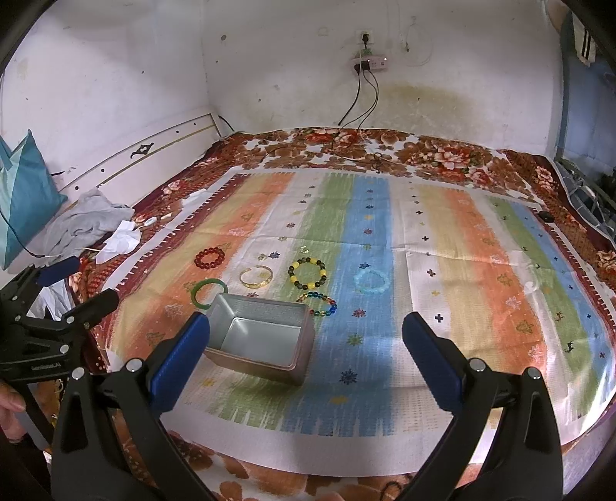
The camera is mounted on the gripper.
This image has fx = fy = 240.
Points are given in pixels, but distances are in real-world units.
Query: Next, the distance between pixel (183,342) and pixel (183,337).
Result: 0.2 centimeters
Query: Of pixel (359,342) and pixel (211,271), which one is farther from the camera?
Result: pixel (211,271)
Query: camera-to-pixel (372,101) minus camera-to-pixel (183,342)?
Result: 93.4 centimeters
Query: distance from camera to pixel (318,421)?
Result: 20.7 centimeters
